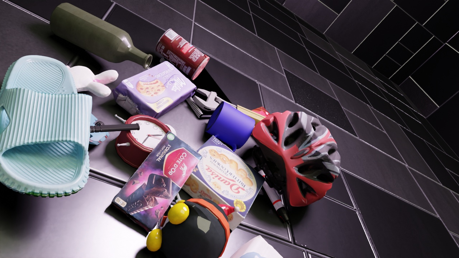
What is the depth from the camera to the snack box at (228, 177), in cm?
63.0
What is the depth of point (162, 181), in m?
0.510
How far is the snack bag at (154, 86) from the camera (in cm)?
69.9
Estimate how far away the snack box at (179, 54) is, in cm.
83.3
